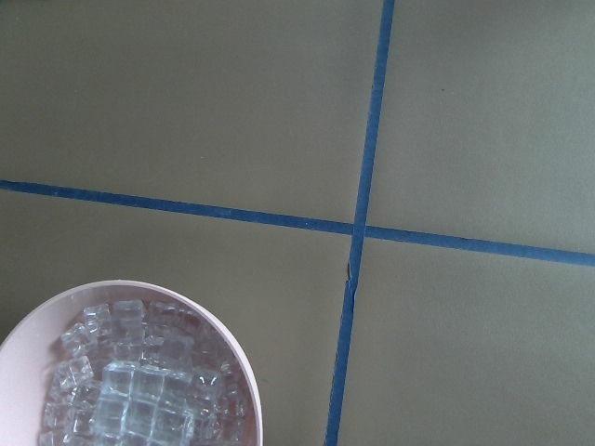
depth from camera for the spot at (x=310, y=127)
39 cm, roughly.

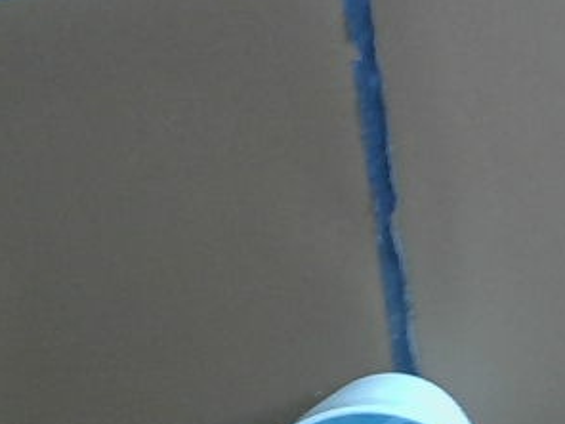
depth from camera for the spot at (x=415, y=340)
30 cm, roughly.

